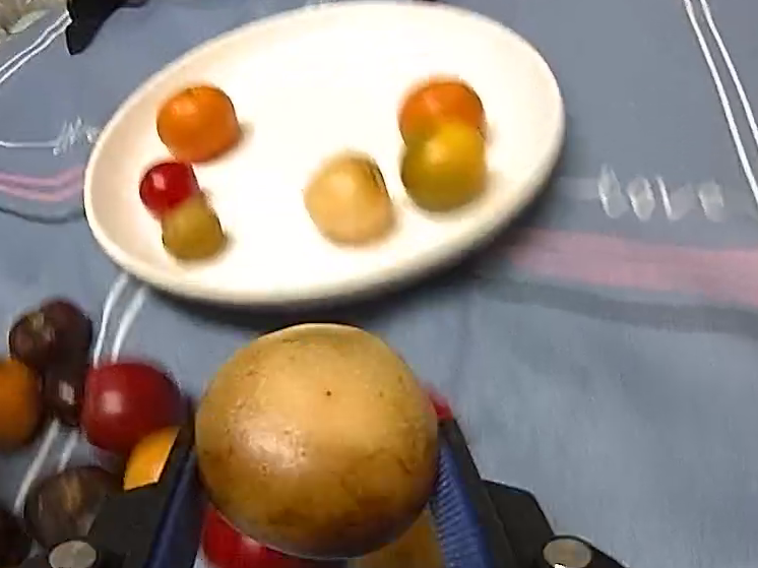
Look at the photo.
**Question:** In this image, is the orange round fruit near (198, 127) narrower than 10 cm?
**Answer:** yes

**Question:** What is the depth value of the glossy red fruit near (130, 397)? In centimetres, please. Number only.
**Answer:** 21.7

